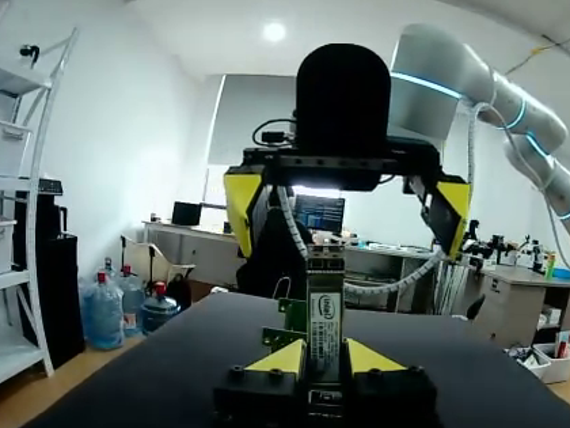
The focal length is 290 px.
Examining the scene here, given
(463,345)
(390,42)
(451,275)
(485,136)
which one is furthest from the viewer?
(485,136)

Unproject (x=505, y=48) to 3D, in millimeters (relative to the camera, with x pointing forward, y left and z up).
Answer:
(1453, -1646, 1370)

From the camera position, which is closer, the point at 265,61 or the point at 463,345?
the point at 463,345

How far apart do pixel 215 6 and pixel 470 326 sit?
2581mm

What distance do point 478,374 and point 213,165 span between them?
3346mm

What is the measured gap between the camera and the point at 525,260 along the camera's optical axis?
2.19m

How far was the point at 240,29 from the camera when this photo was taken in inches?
86.39

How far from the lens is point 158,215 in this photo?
2962 mm

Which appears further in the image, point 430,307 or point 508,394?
point 430,307

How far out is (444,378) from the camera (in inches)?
13.71

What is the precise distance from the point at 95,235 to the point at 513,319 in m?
3.25

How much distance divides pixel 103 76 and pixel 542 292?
3.71 m

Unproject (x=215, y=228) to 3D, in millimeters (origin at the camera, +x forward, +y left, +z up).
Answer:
(2760, 692, -140)

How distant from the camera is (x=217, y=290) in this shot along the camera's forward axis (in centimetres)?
74.5

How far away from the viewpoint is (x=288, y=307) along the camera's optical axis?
259 mm

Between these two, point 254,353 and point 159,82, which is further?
point 159,82

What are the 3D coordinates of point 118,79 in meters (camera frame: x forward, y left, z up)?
(1.952, 1.457, 1.155)

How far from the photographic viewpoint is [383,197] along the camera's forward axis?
299.1 centimetres

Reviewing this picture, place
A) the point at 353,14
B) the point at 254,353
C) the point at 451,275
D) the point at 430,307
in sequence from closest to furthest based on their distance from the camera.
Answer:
the point at 254,353, the point at 353,14, the point at 451,275, the point at 430,307

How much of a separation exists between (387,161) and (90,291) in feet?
6.12

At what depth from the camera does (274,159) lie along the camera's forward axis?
0.674 ft

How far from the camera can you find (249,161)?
0.669 feet

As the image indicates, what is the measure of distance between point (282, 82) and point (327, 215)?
1707 mm
